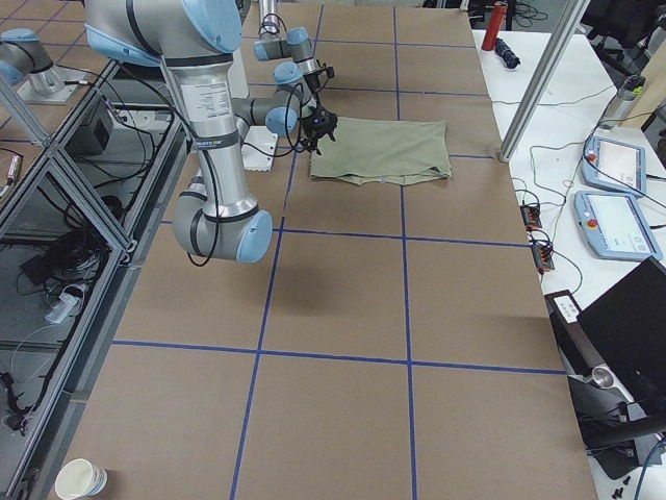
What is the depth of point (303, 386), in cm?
96.8
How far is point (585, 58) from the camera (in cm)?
205.8
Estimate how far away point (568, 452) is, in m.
0.885
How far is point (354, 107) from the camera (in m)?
1.626
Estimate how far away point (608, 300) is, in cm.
90.7
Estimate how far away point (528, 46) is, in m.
2.103
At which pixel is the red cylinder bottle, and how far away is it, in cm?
(496, 16), 195.0 cm
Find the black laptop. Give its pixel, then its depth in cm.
(625, 325), 87.5 cm
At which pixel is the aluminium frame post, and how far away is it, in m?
(572, 16), 1.011 m
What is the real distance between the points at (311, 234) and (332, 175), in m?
0.268
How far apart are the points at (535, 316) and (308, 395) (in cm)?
66.4
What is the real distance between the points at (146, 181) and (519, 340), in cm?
220.5
